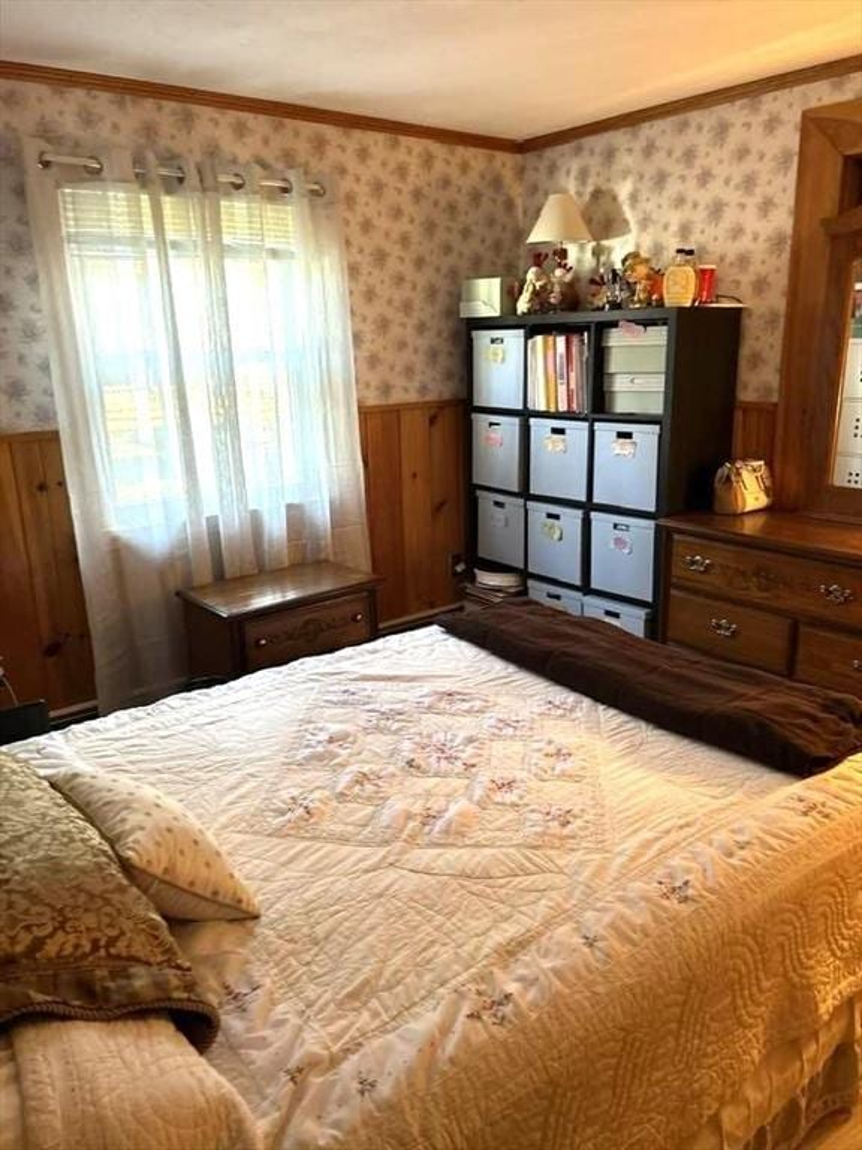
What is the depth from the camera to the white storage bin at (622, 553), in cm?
349.8
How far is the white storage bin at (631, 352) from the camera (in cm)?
332.6
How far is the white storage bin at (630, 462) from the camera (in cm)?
341.2
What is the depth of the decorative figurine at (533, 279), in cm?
372.1
